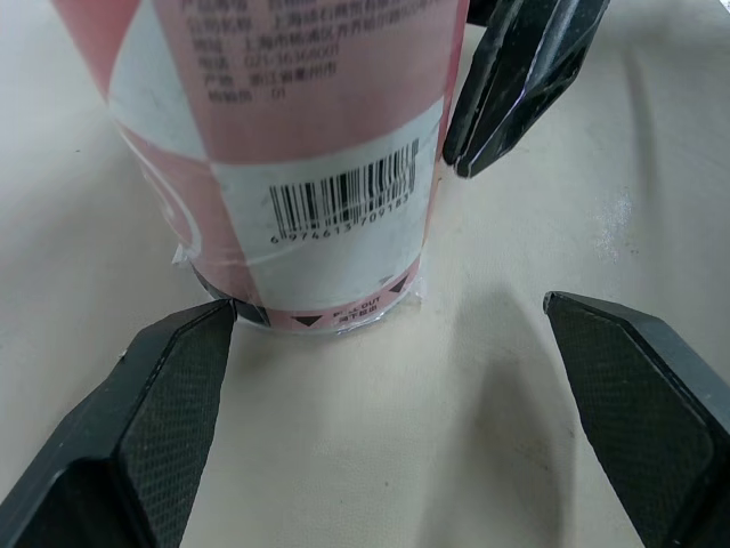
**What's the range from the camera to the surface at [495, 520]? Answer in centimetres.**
8.8 cm, roughly.

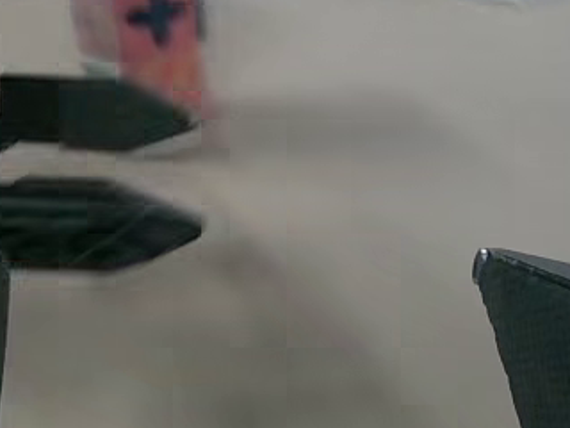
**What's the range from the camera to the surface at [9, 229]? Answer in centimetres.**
19.0 cm, roughly.

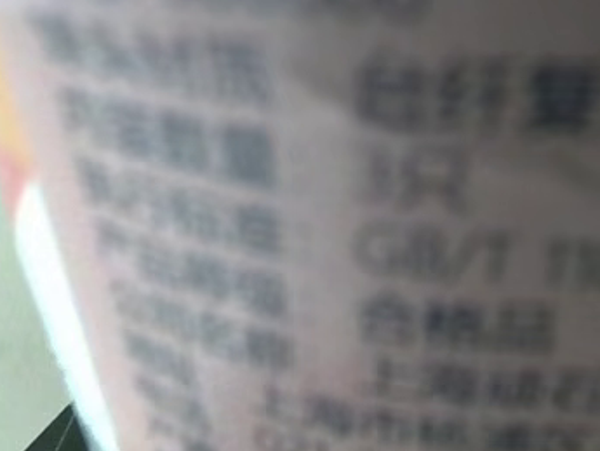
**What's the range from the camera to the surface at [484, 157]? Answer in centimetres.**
4.3 cm, roughly.

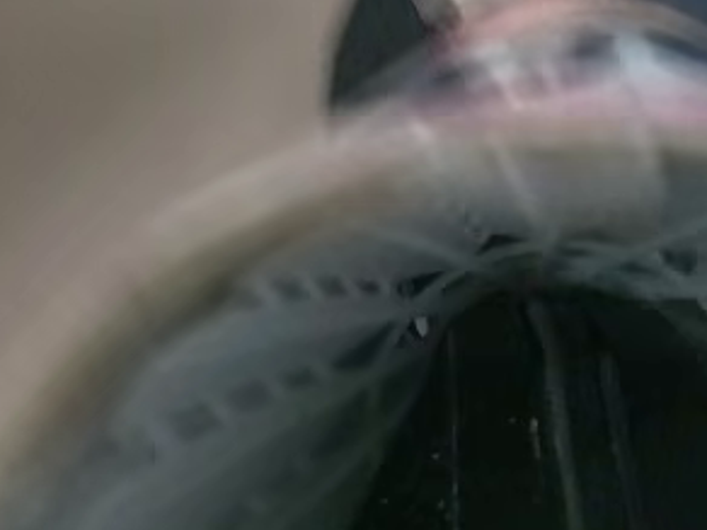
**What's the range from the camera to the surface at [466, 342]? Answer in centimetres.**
7.2 cm, roughly.

